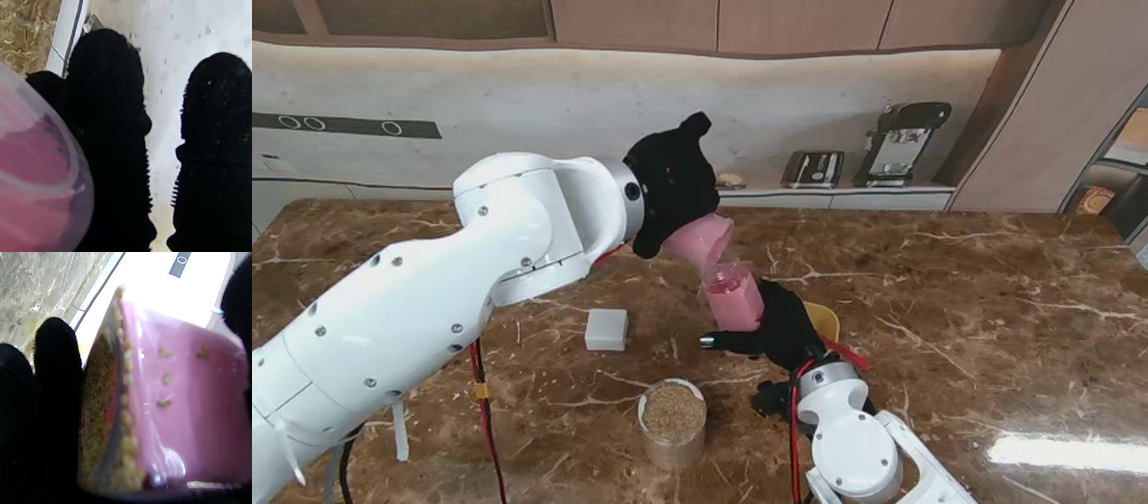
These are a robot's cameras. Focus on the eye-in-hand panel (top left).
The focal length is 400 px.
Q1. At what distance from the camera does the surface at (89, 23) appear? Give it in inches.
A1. About 22.8 in.

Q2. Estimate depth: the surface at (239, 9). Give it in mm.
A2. About 388 mm.

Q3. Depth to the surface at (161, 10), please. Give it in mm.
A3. About 465 mm.

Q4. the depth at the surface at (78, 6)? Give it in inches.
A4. About 23.1 in.

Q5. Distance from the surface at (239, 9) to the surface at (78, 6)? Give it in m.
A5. About 0.275 m.

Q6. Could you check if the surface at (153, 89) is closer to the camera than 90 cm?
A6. Yes.

